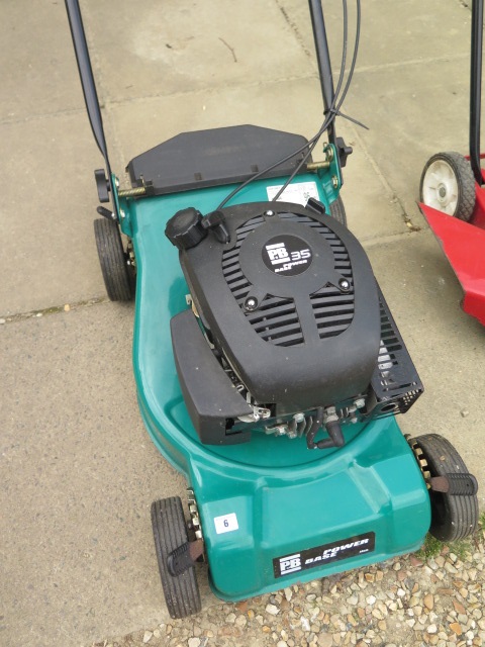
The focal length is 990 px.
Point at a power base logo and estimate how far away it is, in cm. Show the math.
Pixel: (323, 554)
Opposite edges: (273, 569), (375, 540)
Apparent size = sqrt((375 - 273)**2 + (569 - 540)**2) = 106 px
Real size ~ 13.5 cm
Depth = focal length * real size / apparent size = 990 * 13.5 / 106 = 126.1 cm
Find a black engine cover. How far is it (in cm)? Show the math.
Pixel: (287, 303)
Opposite edges: (226, 208), (348, 396)
Apparent size = sqrt((348 - 226)**2 + (396 - 208)**2) = 224 px
Real size ~ 26.1 cm
Depth = focal length * real size / apparent size = 990 * 26.1 / 224 = 115.4 cm
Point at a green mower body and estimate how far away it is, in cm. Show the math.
Pixel: (265, 472)
Opposite edges: (119, 202), (344, 569)
Apparent size = sqrt((344 - 119)**2 + (569 - 202)**2) = 430 px
Real size ~ 55.0 cm
Depth = focal length * real size / apparent size = 990 * 55.0 / 430 = 126.6 cm
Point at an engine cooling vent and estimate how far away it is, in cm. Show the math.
Pixel: (284, 309)
Opposite edges: (222, 255), (351, 320)
Apparent size = sqrt((351 - 222)**2 + (320 - 255)**2) = 144 px
Real size ~ 16.7 cm
Depth = focal length * real size / apparent size = 990 * 16.7 / 144 = 114.8 cm
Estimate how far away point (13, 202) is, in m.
1.834
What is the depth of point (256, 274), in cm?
115.5
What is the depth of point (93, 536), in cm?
140.3
